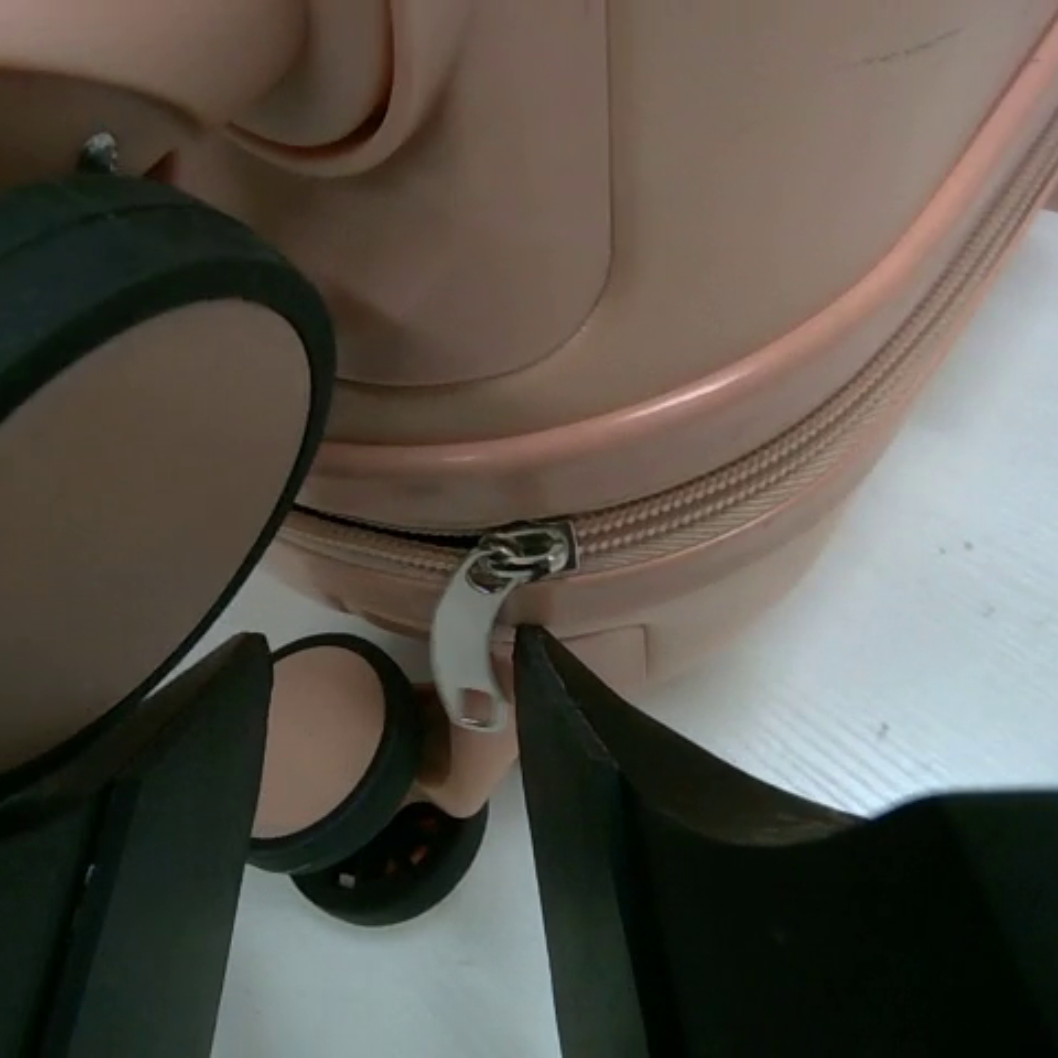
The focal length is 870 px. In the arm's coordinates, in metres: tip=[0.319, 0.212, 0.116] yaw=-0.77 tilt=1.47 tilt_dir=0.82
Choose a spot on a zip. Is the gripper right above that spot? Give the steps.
Zip: at (479, 567)
Where the gripper would land: (393, 635)
Gap right in the picture: about 0.018 m
Gap up in the picture: about 0.002 m
Picture right, in the arm's axes = (cos(yaw), sin(yaw)) = (cos(-0.77), sin(-0.77)) = (0.718, -0.696)
Picture up, in the arm's axes = (-sin(yaw), cos(yaw)) = (0.696, 0.718)
Move = gap right * picture right + gap up * picture up = 0.018 * (0.718, -0.696) + 0.002 * (0.696, 0.718) = (0.014, -0.011) m
Target = tip + move = (0.319, 0.212) + (0.014, -0.011) = (0.333, 0.201) m
Distance to move = sqrt(0.014^2 + (-0.011)^2) = 0.018 m
Lined up (within 0.02 m)? 0.018 < 0.02, so yes
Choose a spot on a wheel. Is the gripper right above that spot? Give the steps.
Wheel: at (406, 871)
Where the gripper would land: (393, 635)
Gap right in the picture: about -0.015 m
Gap up in the picture: about -0.022 m
Picture right, in the arm's axes = (cos(yaw), sin(yaw)) = (cos(-0.77), sin(-0.77)) = (0.718, -0.696)
Picture up, in the arm's axes = (-sin(yaw), cos(yaw)) = (0.696, 0.718)
Move = gap right * picture right + gap up * picture up = -0.015 * (0.718, -0.696) + (-0.022) * (0.696, 0.718) = (-0.026, -0.005) m
Target = tip + move = (0.319, 0.212) + (-0.026, -0.005) = (0.293, 0.207) m
Distance to move = sqrt((-0.026)^2 + (-0.005)^2) = 0.026 m
Lined up (within 0.02 m)? 0.026 >= 0.02, so no
